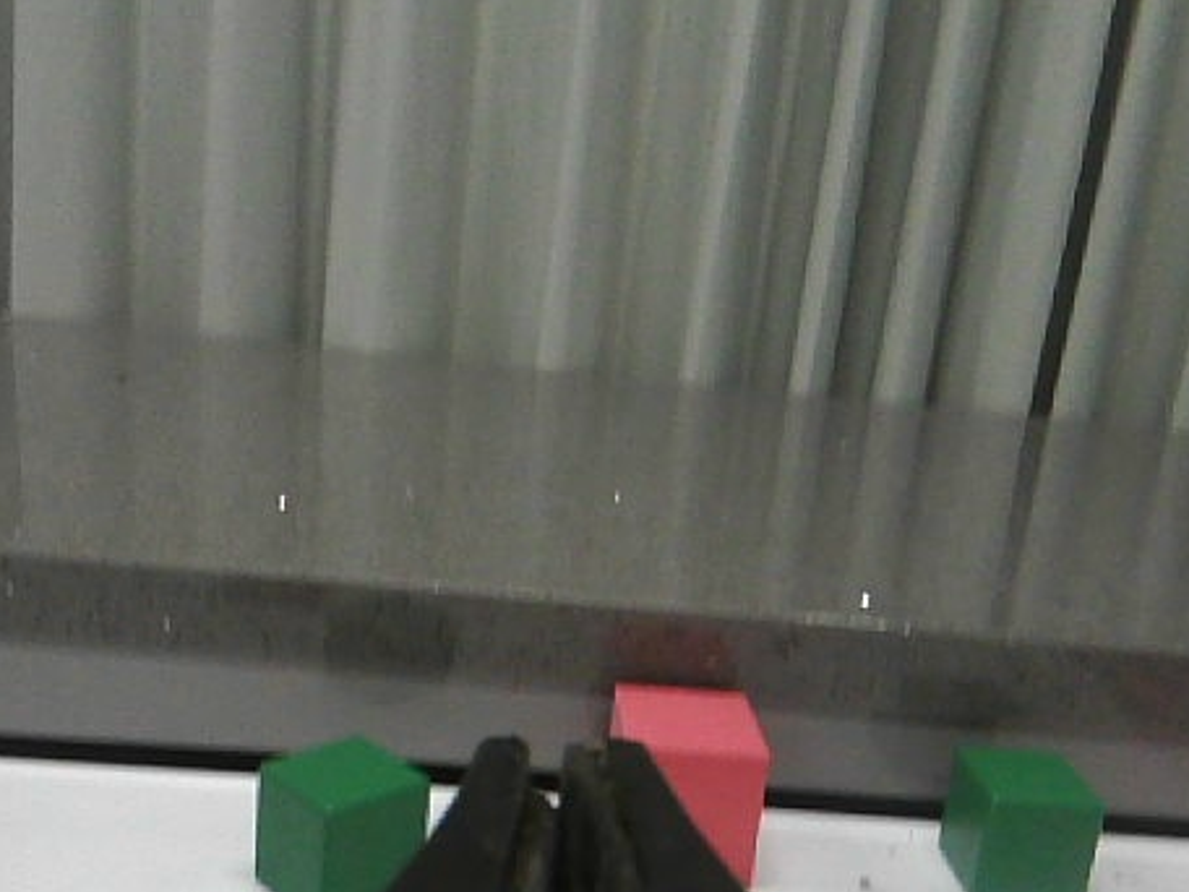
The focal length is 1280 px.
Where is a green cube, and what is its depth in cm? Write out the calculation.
Pixel: (1023, 815)
Endpoints: (945, 819), (1098, 834)
Span in the image = sqrt((1098 - 945)^2 + (834 - 819)^2) = 154 px
True span: about 6.3 cm
Depth = focal length * true span / span in the image = 1280 * 6.3 / 154 = 52.4 cm
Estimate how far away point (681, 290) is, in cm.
118.5
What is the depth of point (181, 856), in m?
0.519
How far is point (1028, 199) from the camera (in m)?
1.161
